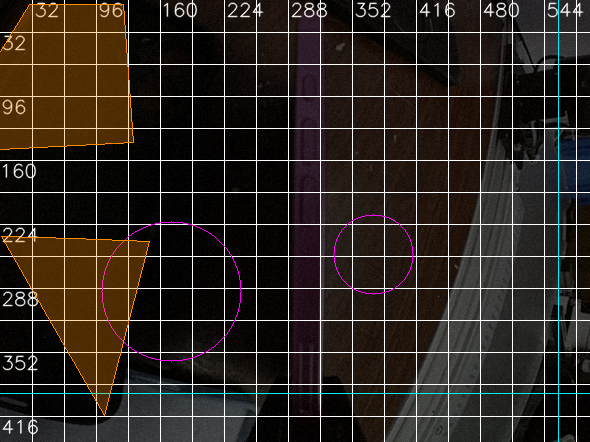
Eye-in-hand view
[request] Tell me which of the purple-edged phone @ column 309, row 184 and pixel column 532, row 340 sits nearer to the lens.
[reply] purple-edged phone @ column 309, row 184
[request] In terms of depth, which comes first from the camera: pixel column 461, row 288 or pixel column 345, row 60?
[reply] pixel column 345, row 60
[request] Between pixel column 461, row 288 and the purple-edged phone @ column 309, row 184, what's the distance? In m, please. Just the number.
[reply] 0.220
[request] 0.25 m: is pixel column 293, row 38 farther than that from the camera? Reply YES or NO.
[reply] NO
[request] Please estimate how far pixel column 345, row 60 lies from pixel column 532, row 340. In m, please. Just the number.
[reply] 0.540
